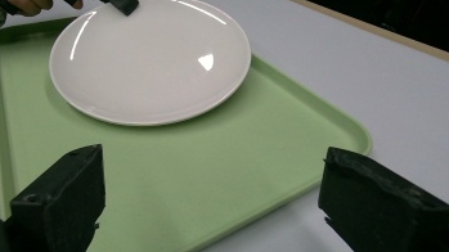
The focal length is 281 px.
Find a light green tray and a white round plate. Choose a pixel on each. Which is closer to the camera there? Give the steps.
Light green tray: pixel (202, 171), depth ≈ 20.9 cm
White round plate: pixel (151, 56), depth ≈ 31.6 cm
Comparison: 20.9 < 31.6
Closer to the camera: light green tray
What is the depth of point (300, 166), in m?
0.21
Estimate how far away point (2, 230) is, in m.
0.06
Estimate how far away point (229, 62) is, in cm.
29.3
